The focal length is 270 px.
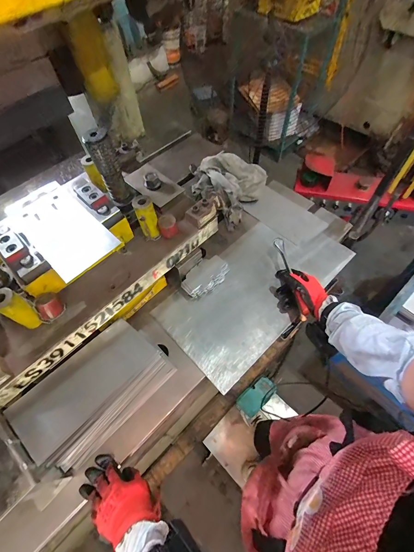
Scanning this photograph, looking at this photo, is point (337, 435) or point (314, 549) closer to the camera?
point (314, 549)

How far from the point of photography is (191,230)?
637mm

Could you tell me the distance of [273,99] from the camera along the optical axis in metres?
2.21

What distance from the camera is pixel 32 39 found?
0.31m

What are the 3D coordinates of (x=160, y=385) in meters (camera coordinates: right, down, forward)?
(-0.101, 0.238, 0.589)

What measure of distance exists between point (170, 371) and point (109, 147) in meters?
0.47

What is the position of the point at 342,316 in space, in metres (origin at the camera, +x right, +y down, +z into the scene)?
(0.254, 0.077, 0.512)

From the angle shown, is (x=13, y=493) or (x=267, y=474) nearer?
(x=13, y=493)

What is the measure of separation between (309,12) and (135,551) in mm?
3028

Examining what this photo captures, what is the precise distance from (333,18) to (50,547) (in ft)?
10.40

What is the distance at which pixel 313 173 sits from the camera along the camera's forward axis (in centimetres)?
121.1

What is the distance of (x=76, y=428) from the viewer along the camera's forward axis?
0.51 meters

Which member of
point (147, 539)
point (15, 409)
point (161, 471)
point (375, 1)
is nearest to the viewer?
point (147, 539)

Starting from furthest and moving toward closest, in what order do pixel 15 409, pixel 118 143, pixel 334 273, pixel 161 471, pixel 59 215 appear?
pixel 161 471
pixel 118 143
pixel 334 273
pixel 59 215
pixel 15 409

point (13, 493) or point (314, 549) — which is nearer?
point (314, 549)

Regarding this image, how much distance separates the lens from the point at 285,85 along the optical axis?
82.60 inches

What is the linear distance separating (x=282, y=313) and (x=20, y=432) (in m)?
0.57

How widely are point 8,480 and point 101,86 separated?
58.7cm

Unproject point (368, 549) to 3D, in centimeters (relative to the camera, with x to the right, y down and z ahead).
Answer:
(11.7, 19.9, 19.9)

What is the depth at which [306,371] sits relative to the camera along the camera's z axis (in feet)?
5.01

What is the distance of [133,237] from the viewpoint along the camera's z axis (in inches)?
25.27

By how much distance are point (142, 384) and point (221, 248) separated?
15.51 inches

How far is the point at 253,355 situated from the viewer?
1.985ft
